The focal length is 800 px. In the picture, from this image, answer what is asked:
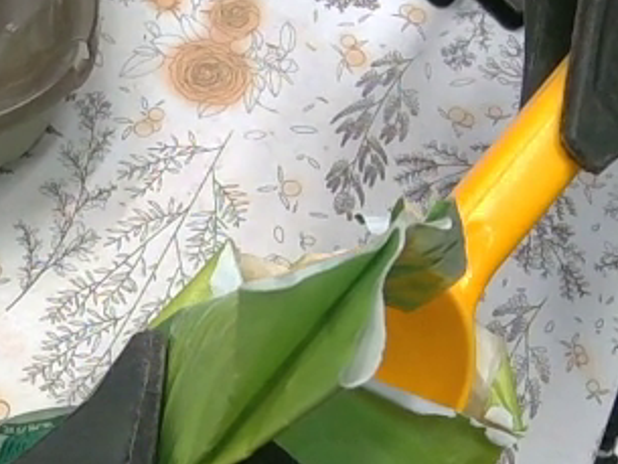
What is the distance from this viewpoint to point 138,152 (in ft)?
1.230

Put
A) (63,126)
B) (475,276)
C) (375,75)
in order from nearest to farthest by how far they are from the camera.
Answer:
1. (475,276)
2. (63,126)
3. (375,75)

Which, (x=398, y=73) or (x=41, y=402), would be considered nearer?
(x=41, y=402)

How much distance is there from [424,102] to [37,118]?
0.198 meters

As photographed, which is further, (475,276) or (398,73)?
(398,73)

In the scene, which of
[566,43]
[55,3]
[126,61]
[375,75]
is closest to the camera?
[566,43]

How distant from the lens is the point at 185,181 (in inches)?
14.66

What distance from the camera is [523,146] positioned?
229 mm

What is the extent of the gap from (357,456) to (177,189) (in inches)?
7.83

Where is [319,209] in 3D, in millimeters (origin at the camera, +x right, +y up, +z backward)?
(4, 10, -380)

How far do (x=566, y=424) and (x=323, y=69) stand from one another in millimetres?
204

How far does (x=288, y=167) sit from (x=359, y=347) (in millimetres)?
308

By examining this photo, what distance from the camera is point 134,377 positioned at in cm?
11.1

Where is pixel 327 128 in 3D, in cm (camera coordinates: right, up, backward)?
(0.8, 5.1, -40.2)

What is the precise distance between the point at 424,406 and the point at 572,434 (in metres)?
0.167

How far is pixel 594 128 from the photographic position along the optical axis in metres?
0.226

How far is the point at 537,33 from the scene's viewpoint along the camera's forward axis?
268 mm

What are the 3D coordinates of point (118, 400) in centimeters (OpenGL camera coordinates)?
(-2.6, -2.3, -10.7)

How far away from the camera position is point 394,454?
0.683 ft

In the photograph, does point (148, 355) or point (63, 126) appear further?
point (63, 126)

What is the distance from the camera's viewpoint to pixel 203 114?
0.392 m

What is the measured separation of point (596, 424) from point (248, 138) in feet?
0.656

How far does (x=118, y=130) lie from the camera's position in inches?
14.91
